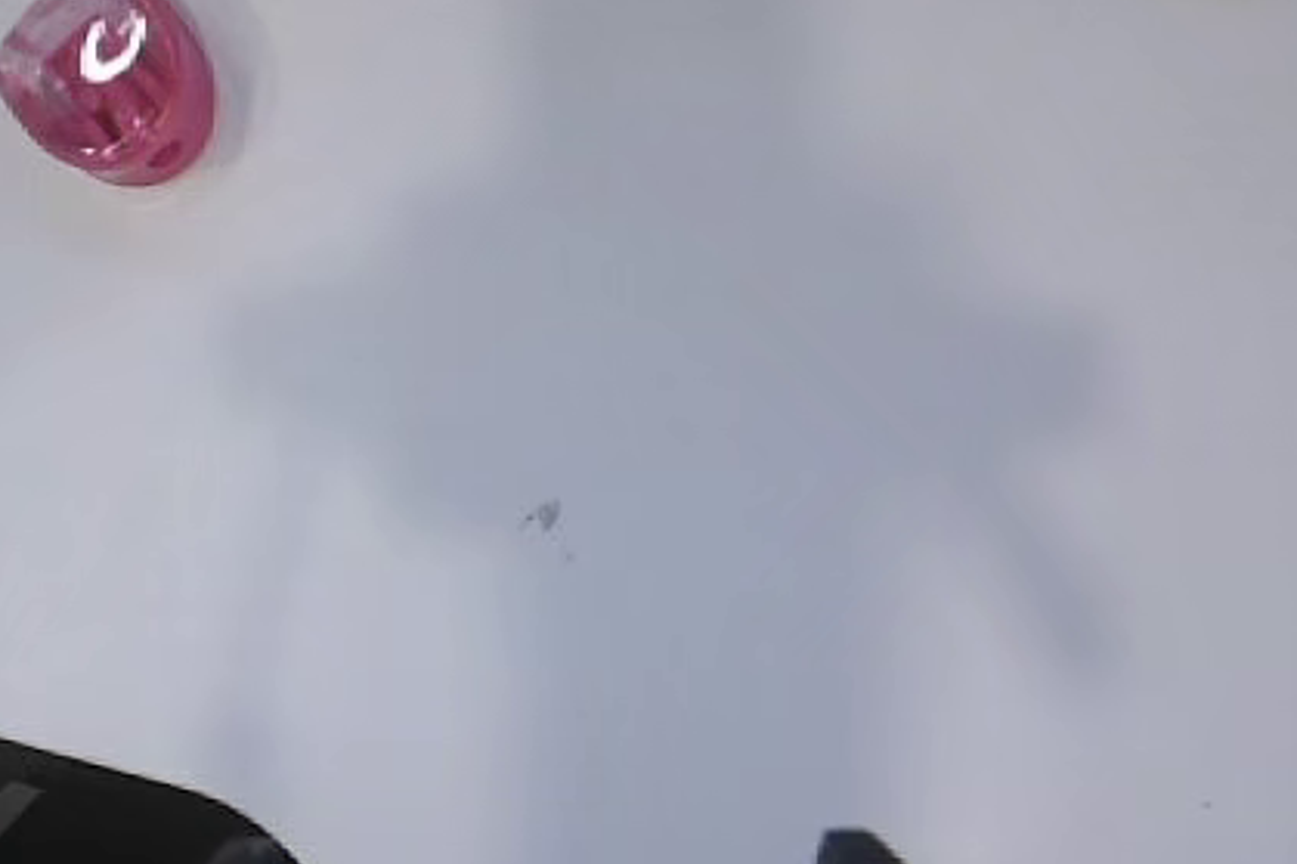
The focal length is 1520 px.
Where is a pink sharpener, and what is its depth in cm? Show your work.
Location: (103, 69)
Opposite edges: (44, 150), (180, 14)
Size in the image = sqrt((180 - 44)^2 + (150 - 14)^2) = 192 px
Real size ≈ 3.7 cm
Depth = focal length * real size / size in the image = 1520 * 3.7 / 192 = 29.3 cm
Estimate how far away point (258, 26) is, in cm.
31.0
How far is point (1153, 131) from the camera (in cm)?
27.9
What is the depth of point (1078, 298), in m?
0.282
